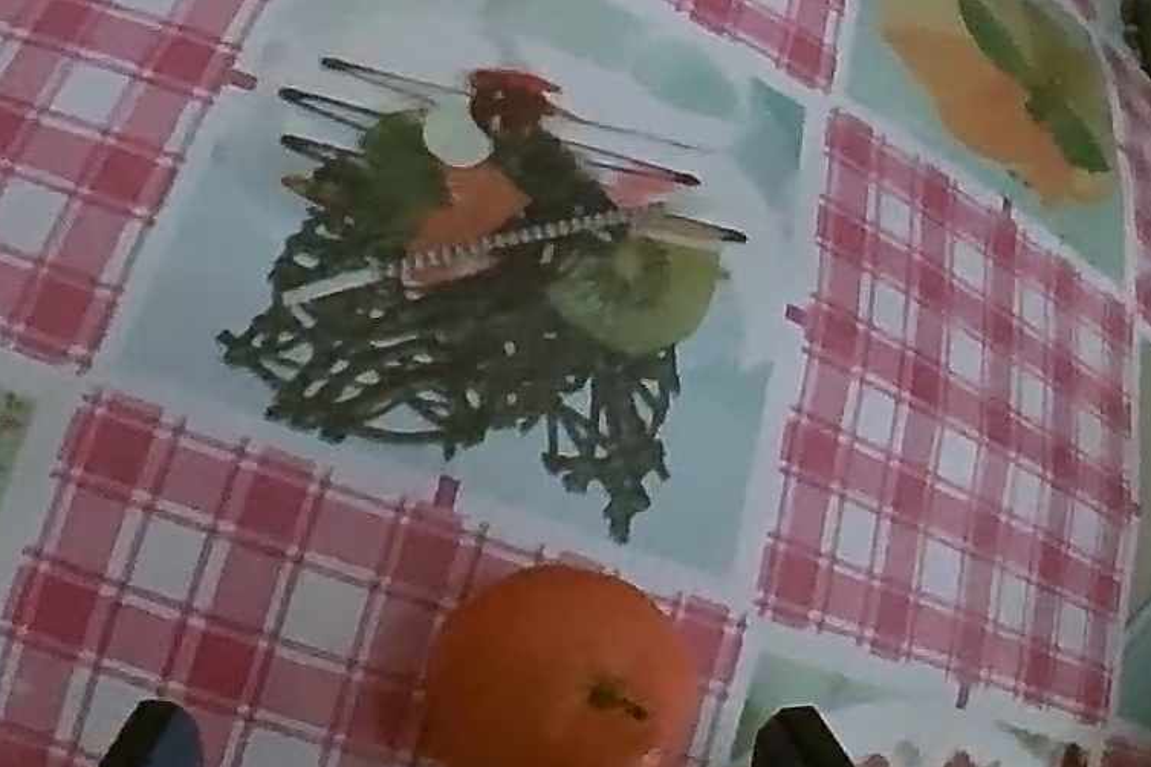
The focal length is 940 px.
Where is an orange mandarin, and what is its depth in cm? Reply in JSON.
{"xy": [555, 697], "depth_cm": 12.5}
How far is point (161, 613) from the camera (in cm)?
14.0
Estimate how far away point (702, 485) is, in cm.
17.3
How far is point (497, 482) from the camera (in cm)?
16.1
